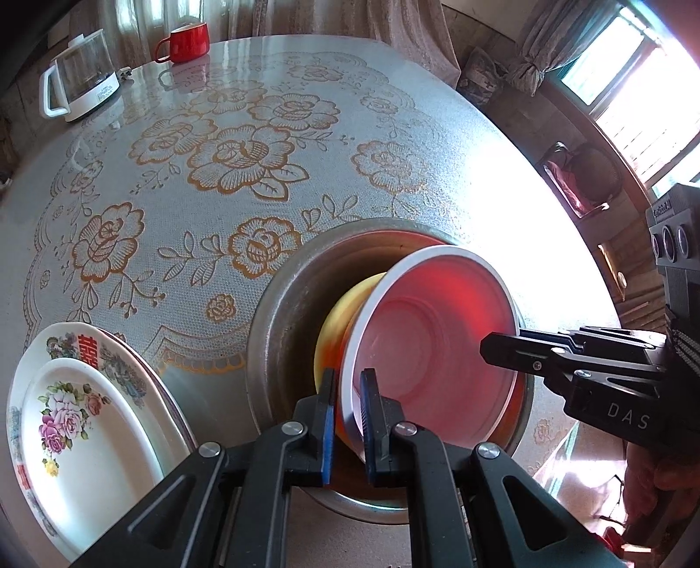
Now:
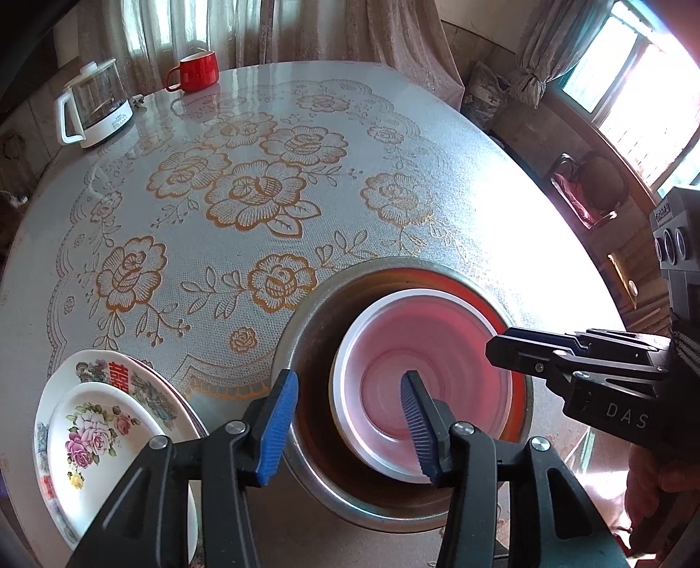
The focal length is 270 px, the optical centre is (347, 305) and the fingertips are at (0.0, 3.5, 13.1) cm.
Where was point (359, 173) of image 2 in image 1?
[351, 139]
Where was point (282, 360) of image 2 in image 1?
[260, 328]
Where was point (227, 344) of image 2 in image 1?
[204, 313]
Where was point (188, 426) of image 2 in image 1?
[158, 403]
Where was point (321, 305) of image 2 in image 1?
[306, 267]
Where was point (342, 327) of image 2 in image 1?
[329, 291]
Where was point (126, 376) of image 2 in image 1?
[95, 350]
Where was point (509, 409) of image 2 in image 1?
[512, 389]
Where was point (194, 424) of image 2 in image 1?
[165, 401]
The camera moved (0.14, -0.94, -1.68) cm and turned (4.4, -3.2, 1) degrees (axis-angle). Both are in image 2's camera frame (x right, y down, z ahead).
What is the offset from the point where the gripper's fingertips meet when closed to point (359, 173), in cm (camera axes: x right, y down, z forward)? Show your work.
Same point in image 1: (351, 139)
Lens distortion: too large to triangulate
Estimated depth ≈ 29.5 cm
Right of the camera ≈ 1.4 cm
Down from the camera ≈ -15.9 cm
Offset = (right, down, depth) - fingertips = (1.4, -15.9, 29.5) - (0.0, 3.5, 13.1) = (1.4, -19.4, 16.4) cm
Would the fingertips close on that exact spot? no
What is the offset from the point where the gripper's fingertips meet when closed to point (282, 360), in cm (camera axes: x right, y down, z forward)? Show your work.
Same point in image 1: (260, 328)
Lens distortion: too large to triangulate
Estimated depth ≈ 14.0 cm
Right of the camera ≈ -3.5 cm
Down from the camera ≈ 3.0 cm
Offset = (right, down, depth) - fingertips = (-3.5, 3.0, 14.0) - (0.0, 3.5, 13.1) = (-3.5, -0.5, 0.9) cm
Would the fingertips close on that exact spot? maybe
